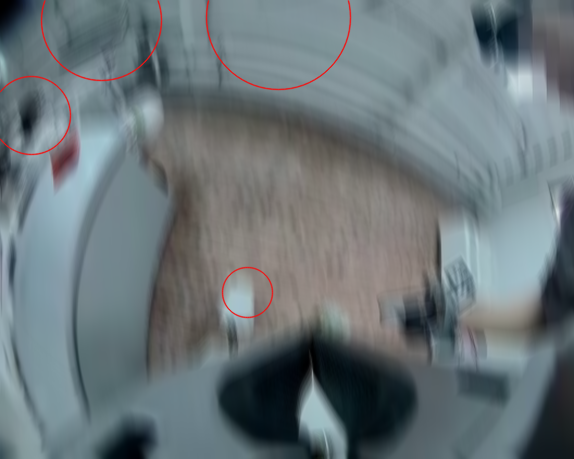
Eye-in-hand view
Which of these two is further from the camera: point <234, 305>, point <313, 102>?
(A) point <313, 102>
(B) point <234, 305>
(A)
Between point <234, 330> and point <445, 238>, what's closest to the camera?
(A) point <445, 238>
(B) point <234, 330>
(B)
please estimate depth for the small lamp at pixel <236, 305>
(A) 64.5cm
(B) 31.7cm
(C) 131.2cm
(A)
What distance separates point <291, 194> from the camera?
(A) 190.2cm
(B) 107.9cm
(B)
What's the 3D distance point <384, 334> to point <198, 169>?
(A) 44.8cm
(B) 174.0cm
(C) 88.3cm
(B)
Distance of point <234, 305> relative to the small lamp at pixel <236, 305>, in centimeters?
0.9cm
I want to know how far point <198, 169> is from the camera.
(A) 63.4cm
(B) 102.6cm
(B)
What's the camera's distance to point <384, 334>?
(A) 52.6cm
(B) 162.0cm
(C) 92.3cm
(C)
